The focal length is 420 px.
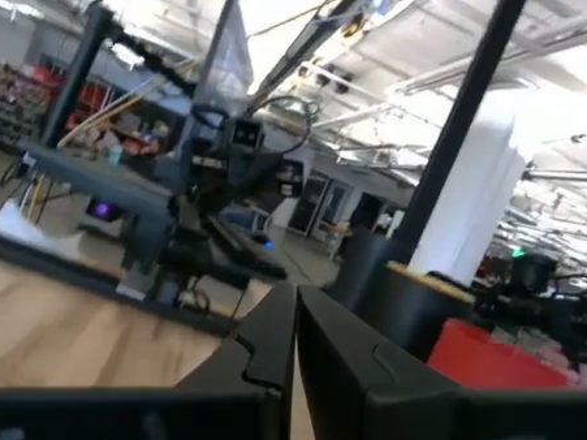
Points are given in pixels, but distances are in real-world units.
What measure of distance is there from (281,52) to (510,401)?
17.407 ft

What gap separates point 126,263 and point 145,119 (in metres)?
4.265

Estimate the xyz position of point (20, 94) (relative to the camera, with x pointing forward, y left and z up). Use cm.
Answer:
(435.2, 298.1, 137.4)

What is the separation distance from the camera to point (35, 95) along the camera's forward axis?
4.401m

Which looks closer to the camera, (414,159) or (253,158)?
(253,158)

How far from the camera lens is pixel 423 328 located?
383 millimetres

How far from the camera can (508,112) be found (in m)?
4.491

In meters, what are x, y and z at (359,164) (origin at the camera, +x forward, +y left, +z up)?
(5.748, -0.872, 0.738)

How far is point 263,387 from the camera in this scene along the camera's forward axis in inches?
2.24

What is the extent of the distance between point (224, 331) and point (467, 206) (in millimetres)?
4166

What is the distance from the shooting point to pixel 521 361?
0.332m

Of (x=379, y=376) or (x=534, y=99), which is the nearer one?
(x=379, y=376)

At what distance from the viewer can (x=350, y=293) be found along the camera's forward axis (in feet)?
1.687

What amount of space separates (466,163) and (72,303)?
4542 mm

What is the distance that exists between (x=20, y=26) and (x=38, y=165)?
4.751m

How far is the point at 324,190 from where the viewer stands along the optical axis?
545.1 cm

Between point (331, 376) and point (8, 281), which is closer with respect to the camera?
point (331, 376)

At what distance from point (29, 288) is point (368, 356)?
0.668 m

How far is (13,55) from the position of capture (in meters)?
4.504

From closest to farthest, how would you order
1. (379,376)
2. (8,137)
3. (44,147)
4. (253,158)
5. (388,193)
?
(379,376) → (253,158) → (44,147) → (8,137) → (388,193)

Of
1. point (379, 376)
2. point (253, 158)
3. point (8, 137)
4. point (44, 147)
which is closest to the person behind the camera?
point (379, 376)

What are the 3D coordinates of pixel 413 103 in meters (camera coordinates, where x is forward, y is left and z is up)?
(5.825, -1.590, 1.561)

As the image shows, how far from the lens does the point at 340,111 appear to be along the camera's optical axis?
5903 mm
